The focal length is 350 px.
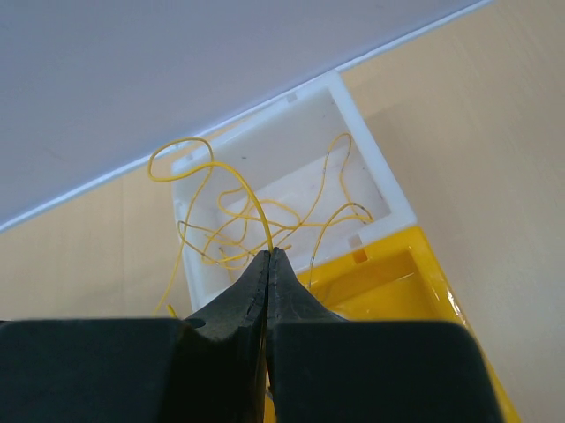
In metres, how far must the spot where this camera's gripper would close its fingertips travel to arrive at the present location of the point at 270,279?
0.041

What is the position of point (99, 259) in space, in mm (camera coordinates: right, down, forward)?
(-205, 51, 384)

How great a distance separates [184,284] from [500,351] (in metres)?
0.258

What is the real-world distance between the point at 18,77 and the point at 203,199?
0.579 ft

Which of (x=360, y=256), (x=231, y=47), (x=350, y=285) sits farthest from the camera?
(x=231, y=47)

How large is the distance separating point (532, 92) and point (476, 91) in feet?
0.123

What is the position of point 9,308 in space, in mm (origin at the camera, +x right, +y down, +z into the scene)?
(-335, 116, 420)

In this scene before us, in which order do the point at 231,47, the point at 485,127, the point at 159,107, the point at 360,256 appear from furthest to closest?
1. the point at 159,107
2. the point at 231,47
3. the point at 485,127
4. the point at 360,256

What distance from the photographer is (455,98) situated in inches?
10.93

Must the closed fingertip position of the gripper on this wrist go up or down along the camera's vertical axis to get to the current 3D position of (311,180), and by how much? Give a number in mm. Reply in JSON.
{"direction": "up", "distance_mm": 48}

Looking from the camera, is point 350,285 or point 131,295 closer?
point 350,285

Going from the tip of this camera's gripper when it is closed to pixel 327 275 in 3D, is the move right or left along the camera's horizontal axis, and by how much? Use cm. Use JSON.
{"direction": "right", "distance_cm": 2.9}

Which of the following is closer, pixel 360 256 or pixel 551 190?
pixel 360 256

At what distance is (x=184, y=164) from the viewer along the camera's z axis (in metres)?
0.265

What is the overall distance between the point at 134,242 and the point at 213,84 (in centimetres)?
18.4

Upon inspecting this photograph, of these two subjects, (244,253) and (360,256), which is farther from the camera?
(244,253)

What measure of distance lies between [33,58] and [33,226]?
26.4cm

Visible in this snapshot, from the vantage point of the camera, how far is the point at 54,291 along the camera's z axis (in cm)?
39.7

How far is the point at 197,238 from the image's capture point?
0.289m

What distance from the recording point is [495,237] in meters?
0.237

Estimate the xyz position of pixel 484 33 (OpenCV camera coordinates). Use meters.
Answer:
(0.165, -0.149, 0.284)

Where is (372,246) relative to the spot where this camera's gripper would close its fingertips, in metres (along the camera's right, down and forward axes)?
(0.053, -0.002, 0.039)

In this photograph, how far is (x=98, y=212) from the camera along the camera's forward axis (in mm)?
408

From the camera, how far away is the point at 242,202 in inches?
12.79

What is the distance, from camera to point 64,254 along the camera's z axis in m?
0.409

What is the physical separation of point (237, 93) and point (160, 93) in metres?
0.074

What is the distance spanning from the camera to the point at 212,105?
353 mm
